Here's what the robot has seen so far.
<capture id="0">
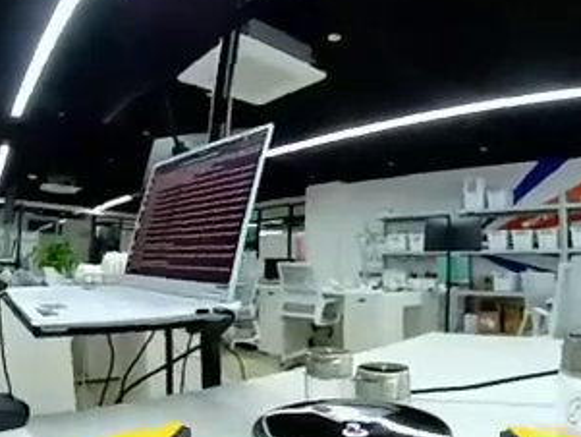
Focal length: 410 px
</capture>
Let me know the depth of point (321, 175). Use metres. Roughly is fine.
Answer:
5.7
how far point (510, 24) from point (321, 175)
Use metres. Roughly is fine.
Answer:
3.5
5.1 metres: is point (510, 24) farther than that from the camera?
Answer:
no
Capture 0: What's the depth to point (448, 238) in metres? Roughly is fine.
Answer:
3.9
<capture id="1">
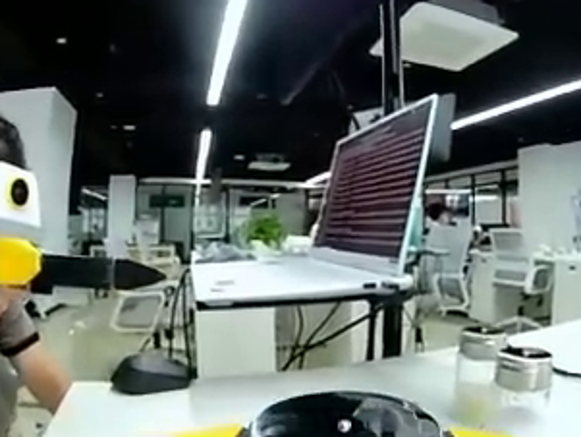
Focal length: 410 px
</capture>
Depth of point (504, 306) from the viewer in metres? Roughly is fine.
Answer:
3.4
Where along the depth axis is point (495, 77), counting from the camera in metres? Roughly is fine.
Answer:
3.8
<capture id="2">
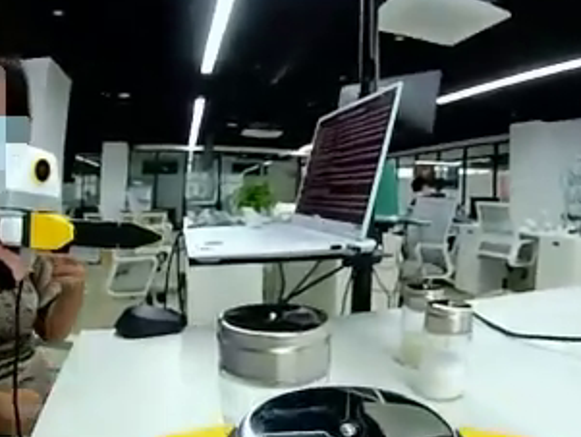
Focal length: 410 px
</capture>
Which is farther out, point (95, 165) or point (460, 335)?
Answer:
point (95, 165)
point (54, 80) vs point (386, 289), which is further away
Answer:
point (54, 80)
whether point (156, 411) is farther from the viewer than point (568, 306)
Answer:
no
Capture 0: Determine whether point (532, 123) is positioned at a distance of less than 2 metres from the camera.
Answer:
no
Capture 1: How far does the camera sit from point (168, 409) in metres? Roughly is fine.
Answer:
0.4
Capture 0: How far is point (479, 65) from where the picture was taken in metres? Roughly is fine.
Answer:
3.2
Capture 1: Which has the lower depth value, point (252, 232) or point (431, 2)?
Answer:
point (431, 2)
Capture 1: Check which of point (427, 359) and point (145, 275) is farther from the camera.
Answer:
point (427, 359)
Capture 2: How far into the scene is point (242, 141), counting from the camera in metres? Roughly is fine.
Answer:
5.1
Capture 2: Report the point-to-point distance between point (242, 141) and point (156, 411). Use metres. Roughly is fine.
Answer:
5.0
